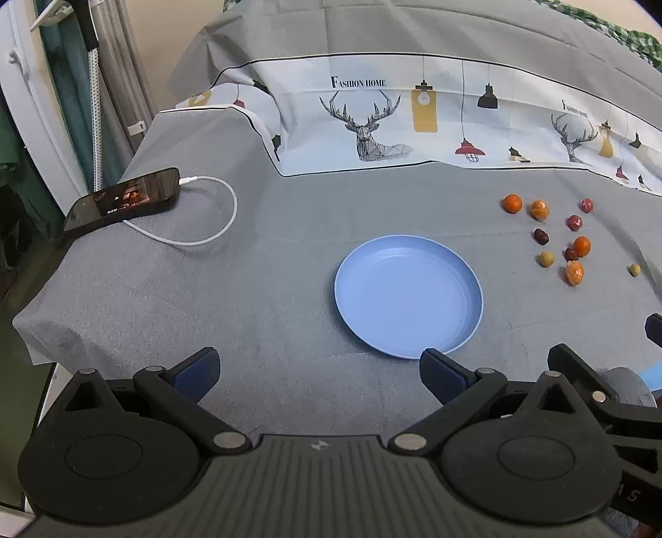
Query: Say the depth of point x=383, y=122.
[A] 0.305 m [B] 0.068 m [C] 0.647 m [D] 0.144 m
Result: C
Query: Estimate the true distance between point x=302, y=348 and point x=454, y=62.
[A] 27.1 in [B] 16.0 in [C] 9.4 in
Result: A
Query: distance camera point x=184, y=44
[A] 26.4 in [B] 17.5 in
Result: A
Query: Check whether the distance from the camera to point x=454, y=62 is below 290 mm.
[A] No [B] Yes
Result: A
